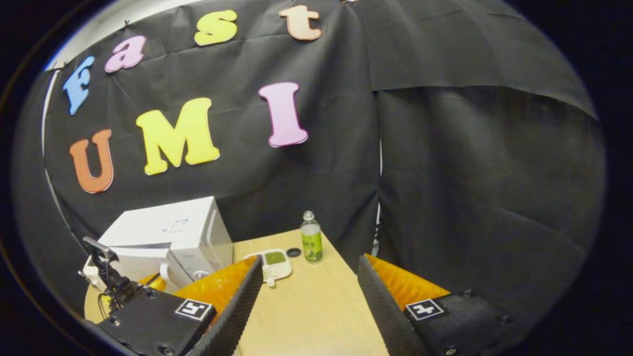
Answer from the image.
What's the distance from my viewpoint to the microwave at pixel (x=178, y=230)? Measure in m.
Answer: 0.413 m
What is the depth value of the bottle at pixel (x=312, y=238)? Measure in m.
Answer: 0.558 m
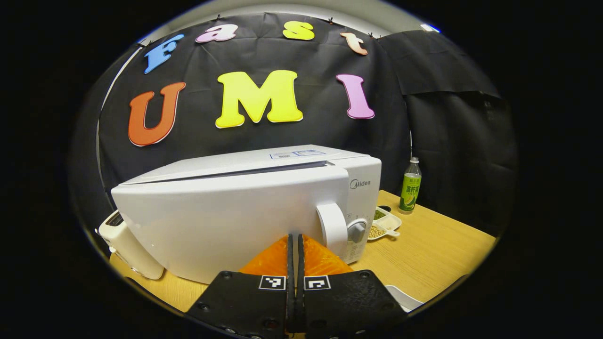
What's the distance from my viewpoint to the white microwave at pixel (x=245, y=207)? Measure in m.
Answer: 0.123 m
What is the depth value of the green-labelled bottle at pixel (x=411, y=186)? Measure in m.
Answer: 0.353 m
